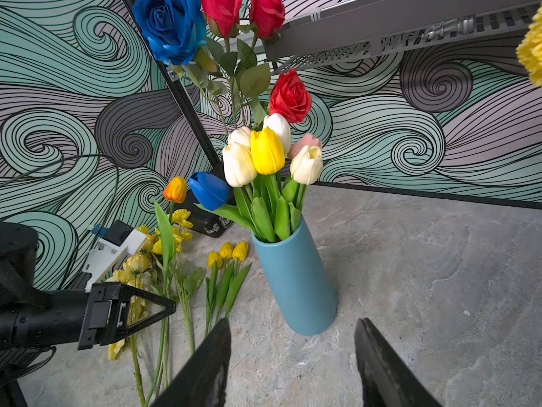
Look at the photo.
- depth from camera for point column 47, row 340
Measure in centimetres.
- 28.5 centimetres
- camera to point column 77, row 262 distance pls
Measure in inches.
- 25.0 inches
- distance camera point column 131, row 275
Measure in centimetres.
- 56.3 centimetres
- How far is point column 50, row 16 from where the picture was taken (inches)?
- 21.3 inches
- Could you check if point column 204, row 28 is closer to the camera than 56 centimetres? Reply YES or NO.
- YES
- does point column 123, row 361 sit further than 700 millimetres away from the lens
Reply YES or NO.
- NO
